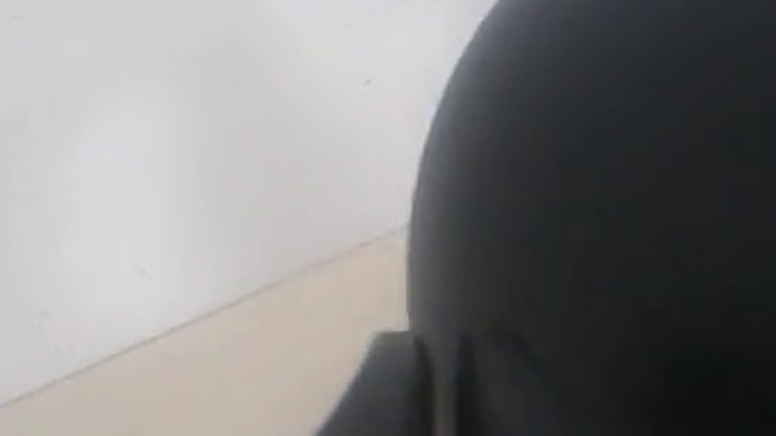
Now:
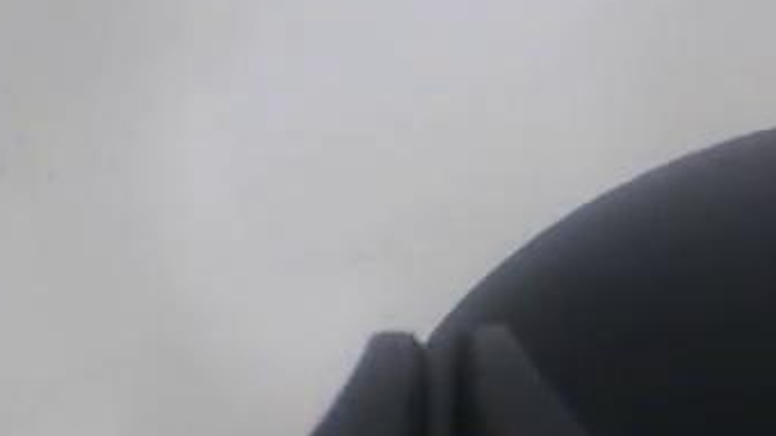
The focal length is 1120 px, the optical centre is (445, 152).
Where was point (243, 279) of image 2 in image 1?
out of view
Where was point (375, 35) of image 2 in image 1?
out of view
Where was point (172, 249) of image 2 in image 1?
out of view
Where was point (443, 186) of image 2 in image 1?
out of view
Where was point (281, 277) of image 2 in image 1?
out of view
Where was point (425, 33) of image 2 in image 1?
out of view
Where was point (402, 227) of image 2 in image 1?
out of view
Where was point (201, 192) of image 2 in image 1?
out of view
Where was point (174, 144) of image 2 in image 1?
out of view
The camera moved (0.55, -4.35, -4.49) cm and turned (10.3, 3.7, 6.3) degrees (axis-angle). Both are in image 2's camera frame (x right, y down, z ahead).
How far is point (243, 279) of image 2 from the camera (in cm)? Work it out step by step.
In image 1: out of view, so can't triangulate
Depth by eye ≈ 60.9 cm
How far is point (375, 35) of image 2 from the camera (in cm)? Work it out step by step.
In image 1: out of view, so can't triangulate
Depth by eye ≈ 60.3 cm
